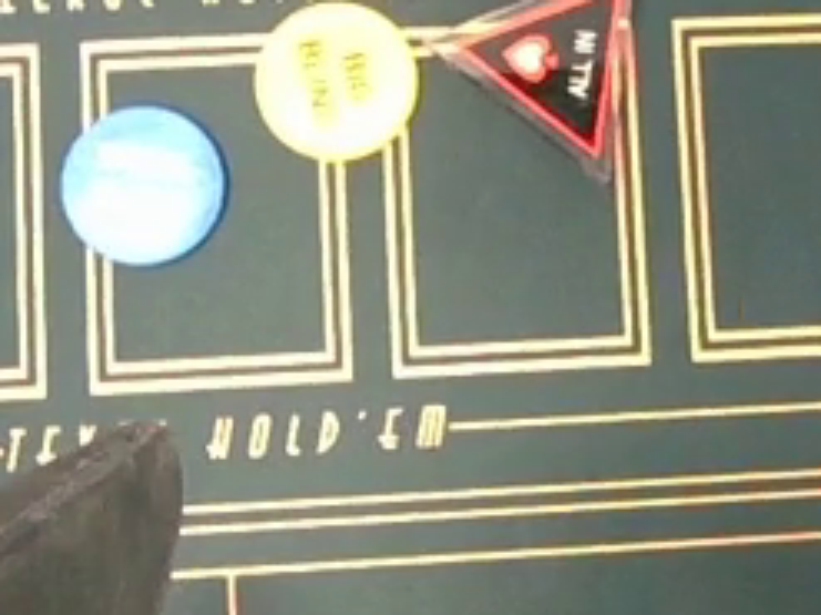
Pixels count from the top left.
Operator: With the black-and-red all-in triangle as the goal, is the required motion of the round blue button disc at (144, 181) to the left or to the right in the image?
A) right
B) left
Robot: A
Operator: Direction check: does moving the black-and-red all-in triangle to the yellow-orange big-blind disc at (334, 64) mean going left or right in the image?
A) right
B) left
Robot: B
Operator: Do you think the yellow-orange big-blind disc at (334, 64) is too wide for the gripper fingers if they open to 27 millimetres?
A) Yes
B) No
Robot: A
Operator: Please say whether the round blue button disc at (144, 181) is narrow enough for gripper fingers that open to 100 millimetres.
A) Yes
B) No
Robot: A
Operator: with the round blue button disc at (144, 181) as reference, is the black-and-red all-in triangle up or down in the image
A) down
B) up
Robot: B
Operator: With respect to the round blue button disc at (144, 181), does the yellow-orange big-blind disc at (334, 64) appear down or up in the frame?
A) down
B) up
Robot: B
